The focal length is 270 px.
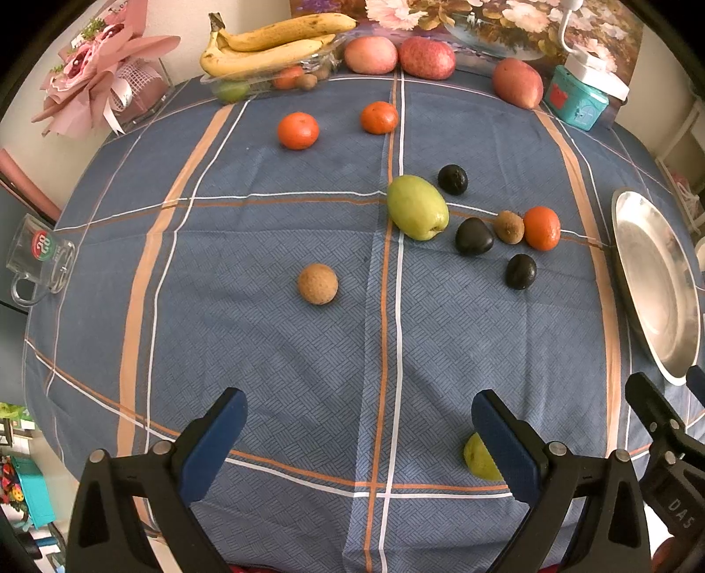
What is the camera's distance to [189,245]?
0.652 ft

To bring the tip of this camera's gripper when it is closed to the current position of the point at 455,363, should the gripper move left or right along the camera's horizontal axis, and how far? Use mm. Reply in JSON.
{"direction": "right", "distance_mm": 64}

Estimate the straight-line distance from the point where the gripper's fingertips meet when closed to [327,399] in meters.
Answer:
0.04

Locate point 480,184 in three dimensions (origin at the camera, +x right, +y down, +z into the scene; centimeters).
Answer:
(11.0, -11.0, 20.3)

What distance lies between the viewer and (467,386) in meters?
0.16

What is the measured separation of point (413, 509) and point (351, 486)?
44 mm

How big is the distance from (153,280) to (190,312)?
2.38 inches

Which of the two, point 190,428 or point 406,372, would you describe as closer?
point 190,428

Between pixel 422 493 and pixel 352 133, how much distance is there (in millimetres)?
305

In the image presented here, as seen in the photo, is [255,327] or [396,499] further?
[255,327]

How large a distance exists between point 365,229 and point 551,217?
0.15 m

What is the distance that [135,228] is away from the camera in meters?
0.21

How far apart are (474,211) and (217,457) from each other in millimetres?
228

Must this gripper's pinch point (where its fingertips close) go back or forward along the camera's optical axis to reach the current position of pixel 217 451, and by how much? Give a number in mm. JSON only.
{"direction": "back", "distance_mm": 57}

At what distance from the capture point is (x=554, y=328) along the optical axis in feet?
0.54

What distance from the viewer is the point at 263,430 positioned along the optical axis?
15.6cm

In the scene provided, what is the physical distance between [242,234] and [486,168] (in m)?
0.23

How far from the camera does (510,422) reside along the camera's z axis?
0.251 ft

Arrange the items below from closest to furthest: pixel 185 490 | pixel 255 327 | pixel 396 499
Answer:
pixel 185 490 < pixel 396 499 < pixel 255 327

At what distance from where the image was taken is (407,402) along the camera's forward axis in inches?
6.19

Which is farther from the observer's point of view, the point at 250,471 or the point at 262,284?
the point at 262,284

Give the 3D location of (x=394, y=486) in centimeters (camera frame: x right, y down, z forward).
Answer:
(2.4, 11.0, 14.1)

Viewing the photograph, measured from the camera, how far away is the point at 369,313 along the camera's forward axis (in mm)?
175

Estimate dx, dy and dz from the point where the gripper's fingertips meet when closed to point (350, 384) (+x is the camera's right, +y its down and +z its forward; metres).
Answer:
(-0.003, 0.012, 0.032)

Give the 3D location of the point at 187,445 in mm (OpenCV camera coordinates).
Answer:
(-51, 42, 63)

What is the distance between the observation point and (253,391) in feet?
0.54

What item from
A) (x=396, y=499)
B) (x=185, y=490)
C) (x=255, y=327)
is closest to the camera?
(x=185, y=490)
